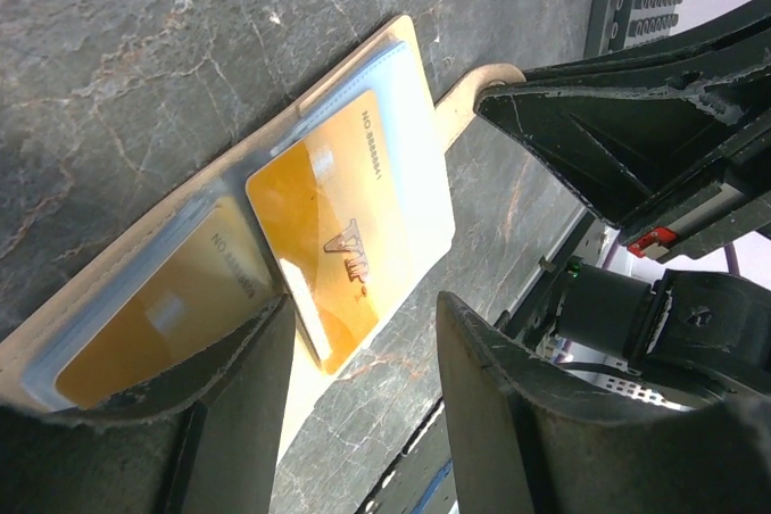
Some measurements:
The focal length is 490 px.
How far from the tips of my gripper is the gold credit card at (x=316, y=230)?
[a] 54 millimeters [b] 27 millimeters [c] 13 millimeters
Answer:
[b] 27 millimeters
